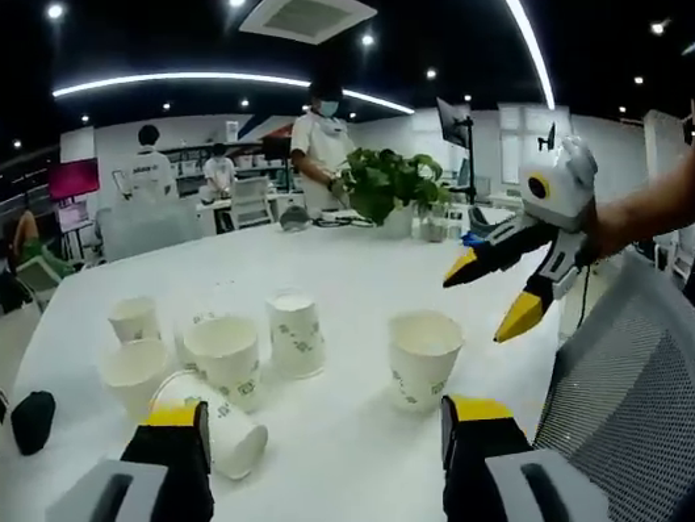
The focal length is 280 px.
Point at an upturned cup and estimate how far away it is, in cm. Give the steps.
Location: (294, 335)
Endpoints: (270, 337), (320, 333)
Size in pixels = sqrt((320 - 270)^2 + (337 - 333)^2) = 50 px
Actual size: about 5.6 cm
Depth = focal length * actual size / size in pixels = 280 * 5.6 / 50 = 31.4 cm
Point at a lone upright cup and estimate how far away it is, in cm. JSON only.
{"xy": [423, 358], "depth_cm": 20.8}
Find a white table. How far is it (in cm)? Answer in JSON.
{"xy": [342, 497], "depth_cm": 16.3}
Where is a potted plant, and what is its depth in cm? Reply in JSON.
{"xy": [389, 183], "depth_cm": 78.7}
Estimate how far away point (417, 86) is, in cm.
419.5
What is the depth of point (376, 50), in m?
3.05
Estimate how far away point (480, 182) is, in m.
4.02
